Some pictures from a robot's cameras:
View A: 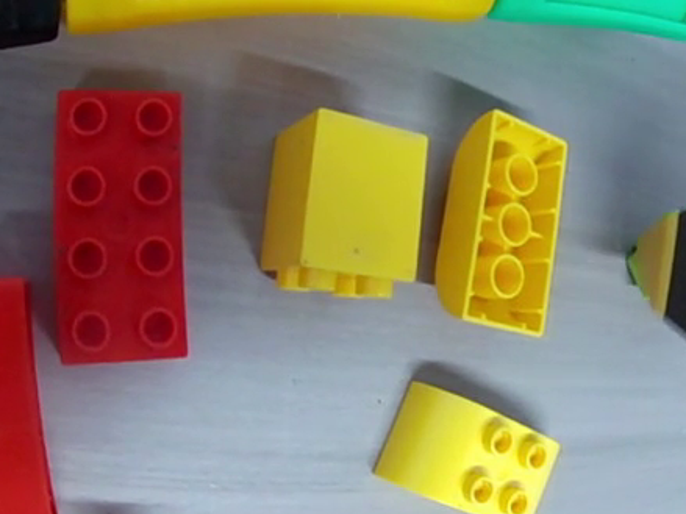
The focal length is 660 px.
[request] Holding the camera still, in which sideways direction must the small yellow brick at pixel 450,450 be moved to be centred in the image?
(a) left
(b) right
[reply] (a)
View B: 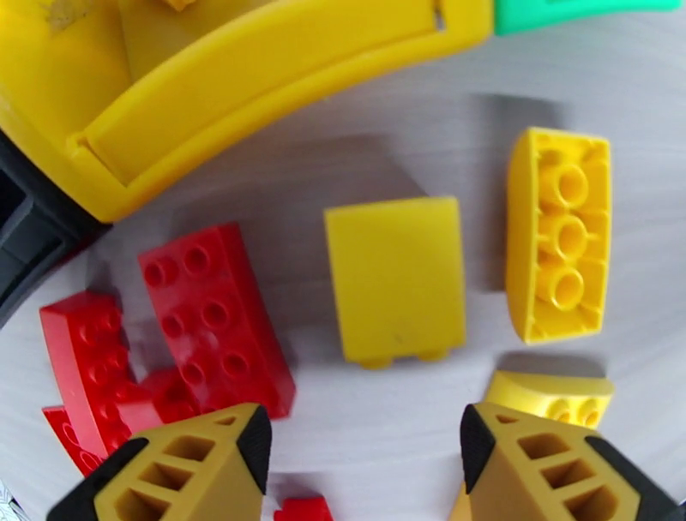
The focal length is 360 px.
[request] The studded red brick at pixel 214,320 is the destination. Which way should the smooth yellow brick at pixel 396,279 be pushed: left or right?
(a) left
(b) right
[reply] (a)
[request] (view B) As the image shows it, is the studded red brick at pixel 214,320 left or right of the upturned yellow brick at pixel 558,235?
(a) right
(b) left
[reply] (b)
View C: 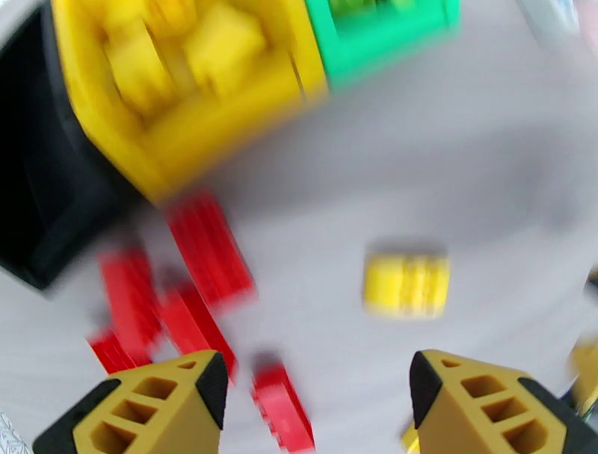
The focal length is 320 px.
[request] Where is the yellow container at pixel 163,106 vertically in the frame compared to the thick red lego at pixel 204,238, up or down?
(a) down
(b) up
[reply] (b)
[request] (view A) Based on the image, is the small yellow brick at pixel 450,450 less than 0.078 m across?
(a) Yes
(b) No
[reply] (a)
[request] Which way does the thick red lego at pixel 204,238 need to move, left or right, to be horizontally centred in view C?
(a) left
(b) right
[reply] (b)
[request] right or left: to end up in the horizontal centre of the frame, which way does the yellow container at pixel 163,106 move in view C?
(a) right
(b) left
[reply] (a)
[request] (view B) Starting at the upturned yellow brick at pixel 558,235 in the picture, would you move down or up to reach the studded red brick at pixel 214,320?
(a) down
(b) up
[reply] (a)
